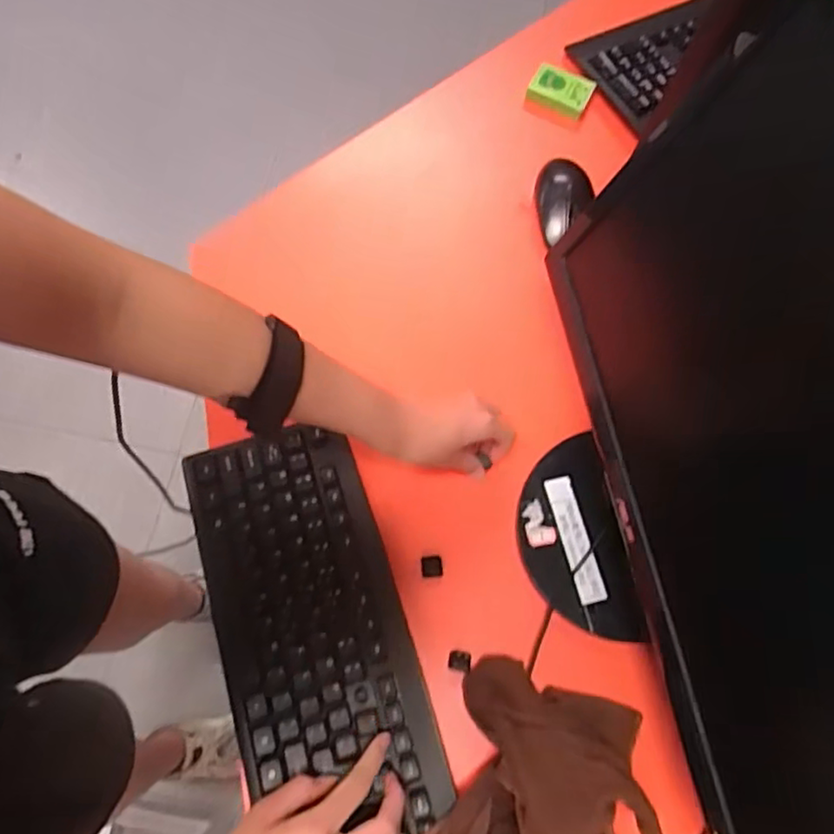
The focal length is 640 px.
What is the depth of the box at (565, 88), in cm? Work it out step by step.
Edge pixels: (531, 78), (589, 103)
Actual size: about 6.7 cm
Apparent size = sqrt((589 - 531)^2 + (103 - 78)^2) = 63 px
Depth = focal length * actual size / apparent size = 640 * 6.7 / 63 = 68.1 cm
